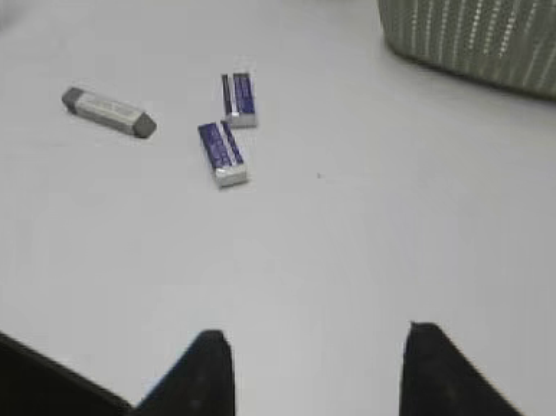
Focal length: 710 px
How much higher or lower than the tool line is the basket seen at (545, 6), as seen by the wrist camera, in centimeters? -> Up: 2.0 cm
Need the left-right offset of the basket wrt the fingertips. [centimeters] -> Right: 14.7 cm
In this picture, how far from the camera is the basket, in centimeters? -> 44.5 cm
